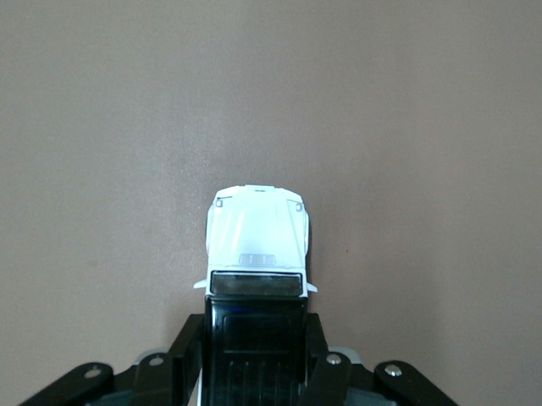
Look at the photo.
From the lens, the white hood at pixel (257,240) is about 15.1 cm away.
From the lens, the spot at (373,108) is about 19.0 cm away.
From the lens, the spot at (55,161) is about 18.1 cm away.
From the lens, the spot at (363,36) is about 19.4 cm away.
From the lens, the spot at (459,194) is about 18.7 cm away.
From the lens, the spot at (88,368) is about 10.7 cm away.
